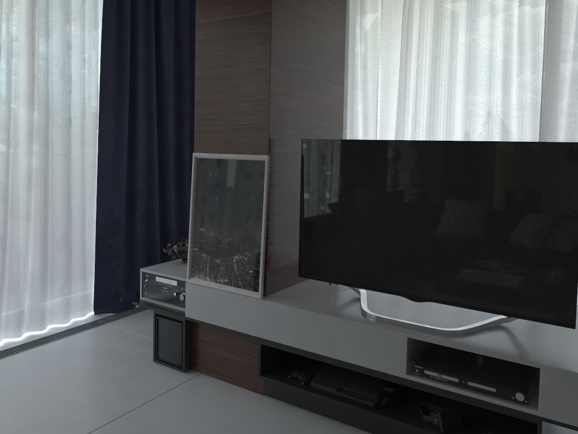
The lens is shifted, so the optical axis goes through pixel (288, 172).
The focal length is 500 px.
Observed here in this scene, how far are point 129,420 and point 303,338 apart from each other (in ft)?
2.84

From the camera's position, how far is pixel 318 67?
2.80 meters

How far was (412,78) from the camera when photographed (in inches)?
142

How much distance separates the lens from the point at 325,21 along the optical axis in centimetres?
285

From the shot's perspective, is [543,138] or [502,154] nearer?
[502,154]

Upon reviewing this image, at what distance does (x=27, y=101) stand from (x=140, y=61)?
0.94 m

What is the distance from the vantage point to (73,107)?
344 centimetres

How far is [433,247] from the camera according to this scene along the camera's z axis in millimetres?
2161

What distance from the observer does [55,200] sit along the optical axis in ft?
11.0

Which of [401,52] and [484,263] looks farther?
[401,52]

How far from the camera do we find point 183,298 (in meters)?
2.78

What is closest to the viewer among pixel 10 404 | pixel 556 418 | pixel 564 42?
pixel 556 418

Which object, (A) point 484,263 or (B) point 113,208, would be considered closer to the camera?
(A) point 484,263

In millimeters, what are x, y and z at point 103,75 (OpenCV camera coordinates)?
(-1325, -690, 3553)

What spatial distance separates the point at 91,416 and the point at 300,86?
1879 mm

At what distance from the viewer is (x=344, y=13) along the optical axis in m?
3.03

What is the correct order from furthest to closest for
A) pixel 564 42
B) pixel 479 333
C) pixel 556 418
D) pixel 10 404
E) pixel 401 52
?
pixel 401 52 > pixel 564 42 > pixel 10 404 > pixel 479 333 > pixel 556 418

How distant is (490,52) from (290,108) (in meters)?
1.54

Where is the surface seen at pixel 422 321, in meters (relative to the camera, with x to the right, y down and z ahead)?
(0.58, 0.65, 2.17)

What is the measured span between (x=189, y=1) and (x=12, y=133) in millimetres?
1905

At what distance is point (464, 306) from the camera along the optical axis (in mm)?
2094

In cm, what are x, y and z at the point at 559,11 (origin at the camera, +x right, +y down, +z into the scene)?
(165, -98, 303)

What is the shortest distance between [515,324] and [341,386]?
81 cm
